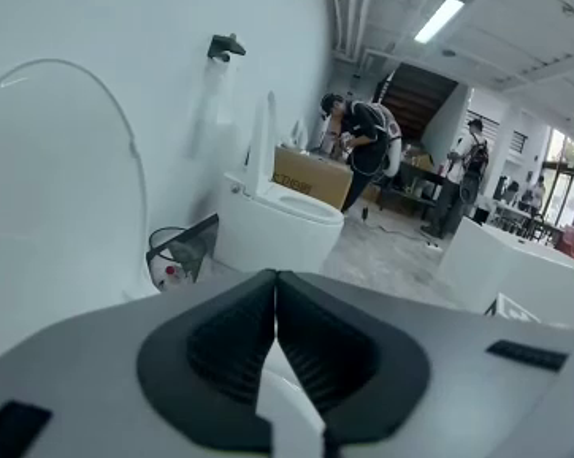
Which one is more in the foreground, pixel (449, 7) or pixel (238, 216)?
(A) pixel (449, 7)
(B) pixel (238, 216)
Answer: (B) pixel (238, 216)
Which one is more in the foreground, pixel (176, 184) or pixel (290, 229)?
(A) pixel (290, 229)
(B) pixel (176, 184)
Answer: (B) pixel (176, 184)
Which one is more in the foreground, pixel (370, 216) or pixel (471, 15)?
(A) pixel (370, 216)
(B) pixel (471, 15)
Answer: (B) pixel (471, 15)
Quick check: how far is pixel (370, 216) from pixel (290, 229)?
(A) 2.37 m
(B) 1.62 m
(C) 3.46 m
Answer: (A) 2.37 m
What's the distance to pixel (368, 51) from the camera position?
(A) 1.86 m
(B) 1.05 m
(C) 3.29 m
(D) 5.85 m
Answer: (C) 3.29 m
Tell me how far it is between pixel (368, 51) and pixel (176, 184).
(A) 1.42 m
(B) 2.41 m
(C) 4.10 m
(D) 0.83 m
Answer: (C) 4.10 m
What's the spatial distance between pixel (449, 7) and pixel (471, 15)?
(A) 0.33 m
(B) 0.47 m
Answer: (B) 0.47 m
